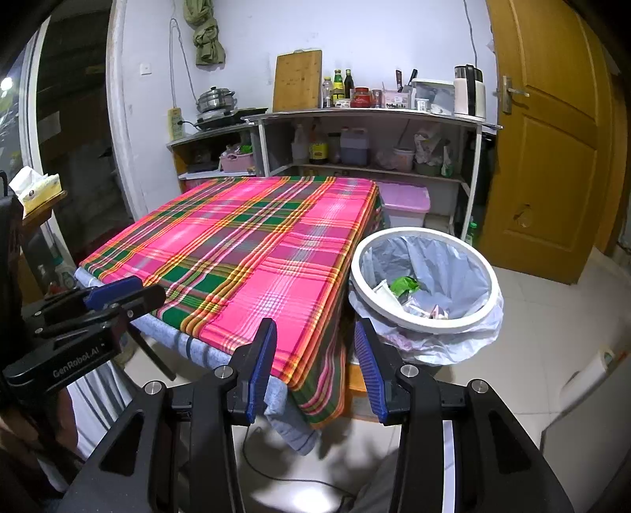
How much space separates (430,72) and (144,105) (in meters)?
1.70

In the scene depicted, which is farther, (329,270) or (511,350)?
(511,350)

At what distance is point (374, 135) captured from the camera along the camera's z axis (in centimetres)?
125.6

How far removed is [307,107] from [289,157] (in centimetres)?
33.8

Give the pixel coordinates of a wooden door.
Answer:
[552, 138]

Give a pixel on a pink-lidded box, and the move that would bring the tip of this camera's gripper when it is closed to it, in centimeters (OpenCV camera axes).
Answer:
(406, 199), offset (41.2, -32.7, 87.3)

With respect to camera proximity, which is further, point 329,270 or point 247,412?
point 329,270

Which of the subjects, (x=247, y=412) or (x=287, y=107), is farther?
(x=287, y=107)

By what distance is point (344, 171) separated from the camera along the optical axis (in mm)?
1348

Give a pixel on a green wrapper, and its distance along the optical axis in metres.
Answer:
(403,285), 0.406 metres

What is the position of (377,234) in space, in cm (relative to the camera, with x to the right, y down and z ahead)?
(11.5, -5.6, 42.9)

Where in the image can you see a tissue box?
(38,190)

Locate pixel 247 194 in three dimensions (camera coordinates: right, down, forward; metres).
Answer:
(-0.176, -0.186, 0.603)

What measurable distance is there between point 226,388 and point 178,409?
2.0cm

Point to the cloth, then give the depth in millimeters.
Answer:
[252, 253], 356 millimeters

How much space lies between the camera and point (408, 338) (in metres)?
0.29

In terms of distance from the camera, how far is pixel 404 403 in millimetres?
65

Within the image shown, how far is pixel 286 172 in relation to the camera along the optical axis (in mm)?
1373

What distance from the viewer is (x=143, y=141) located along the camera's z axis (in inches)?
42.79

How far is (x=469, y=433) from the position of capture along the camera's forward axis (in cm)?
4.9

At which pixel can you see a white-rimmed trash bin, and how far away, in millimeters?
(424, 322), 264 millimeters

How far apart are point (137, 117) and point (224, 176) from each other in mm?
740

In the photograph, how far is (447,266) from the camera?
41.7 cm
